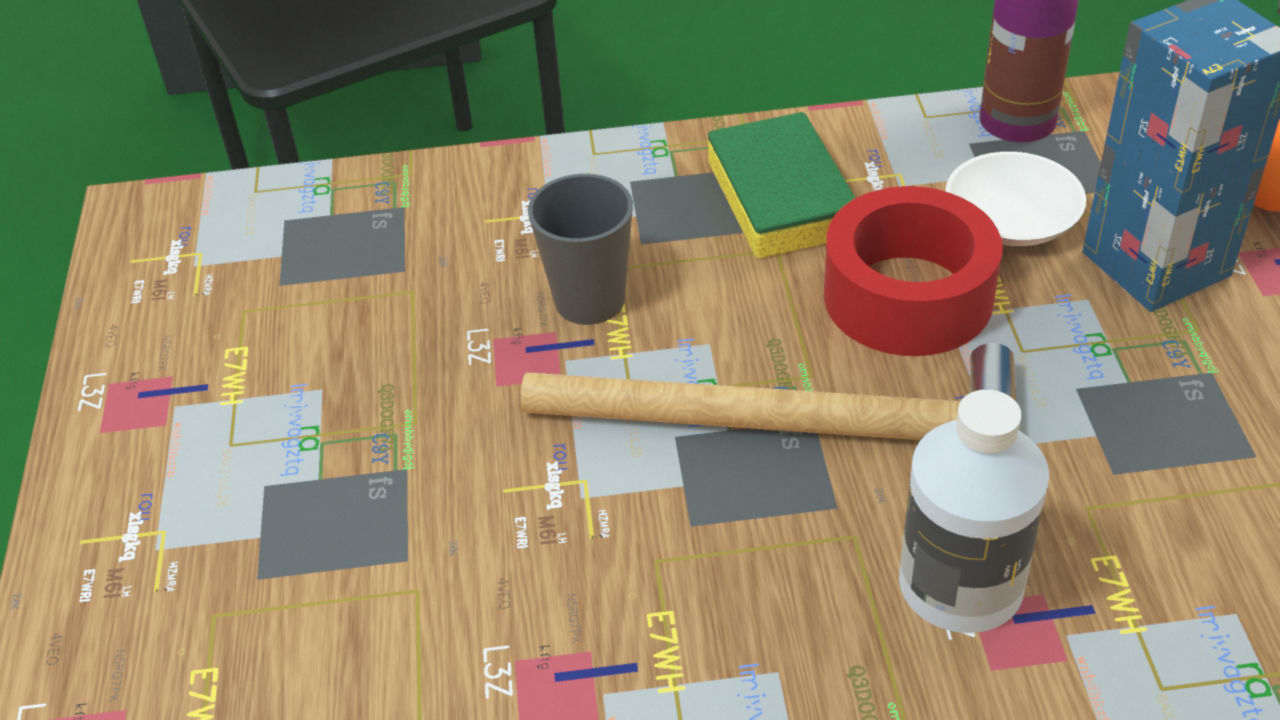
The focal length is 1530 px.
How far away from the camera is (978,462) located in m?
0.747

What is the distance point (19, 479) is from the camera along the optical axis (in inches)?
81.85

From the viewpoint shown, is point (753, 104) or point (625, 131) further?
point (753, 104)

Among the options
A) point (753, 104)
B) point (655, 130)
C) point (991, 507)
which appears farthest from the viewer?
point (753, 104)

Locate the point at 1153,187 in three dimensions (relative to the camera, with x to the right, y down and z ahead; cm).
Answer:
(31.3, -10.5, 93.1)

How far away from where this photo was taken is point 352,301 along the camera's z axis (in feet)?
3.366

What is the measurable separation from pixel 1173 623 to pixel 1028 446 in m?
0.144

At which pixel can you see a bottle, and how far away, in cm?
(972,516), 75.1 cm

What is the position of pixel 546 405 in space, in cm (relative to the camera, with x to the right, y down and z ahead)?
(-5.7, 2.8, 92.8)

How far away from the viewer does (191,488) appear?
91.7 cm

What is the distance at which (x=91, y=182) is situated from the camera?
2.531 m

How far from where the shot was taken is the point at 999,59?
107.3 centimetres

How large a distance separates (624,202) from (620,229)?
1.25 inches

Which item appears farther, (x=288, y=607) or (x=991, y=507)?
(x=288, y=607)

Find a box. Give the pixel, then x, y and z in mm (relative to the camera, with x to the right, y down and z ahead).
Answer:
(1185, 148), at (318, -123, 892)

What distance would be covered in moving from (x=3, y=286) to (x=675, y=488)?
178.3cm

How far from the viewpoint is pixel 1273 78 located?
879mm

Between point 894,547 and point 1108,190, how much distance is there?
286mm

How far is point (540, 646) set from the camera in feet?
2.709
